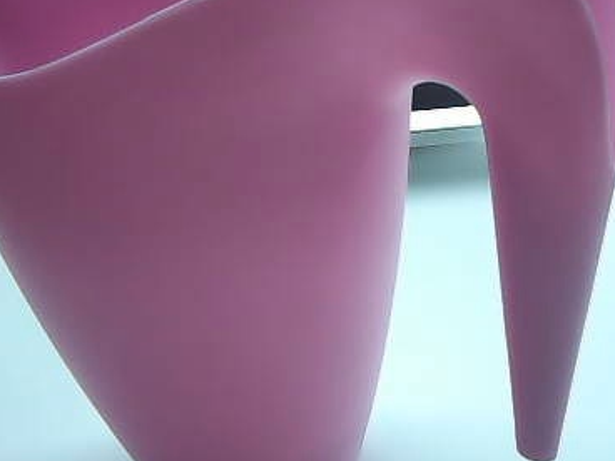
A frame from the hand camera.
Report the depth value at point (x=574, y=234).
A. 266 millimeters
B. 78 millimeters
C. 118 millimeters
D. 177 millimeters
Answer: D. 177 millimeters
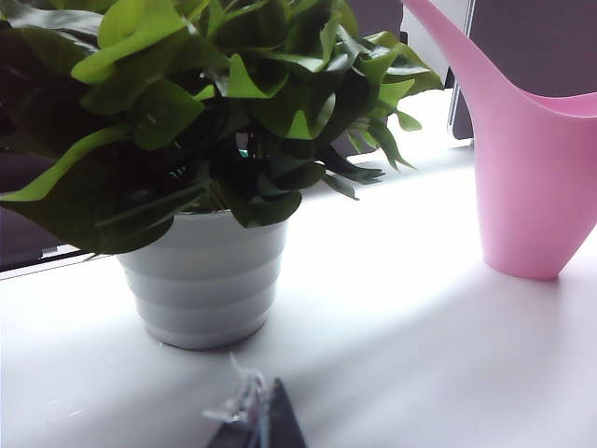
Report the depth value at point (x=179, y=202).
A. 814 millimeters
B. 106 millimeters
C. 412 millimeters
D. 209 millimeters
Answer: D. 209 millimeters
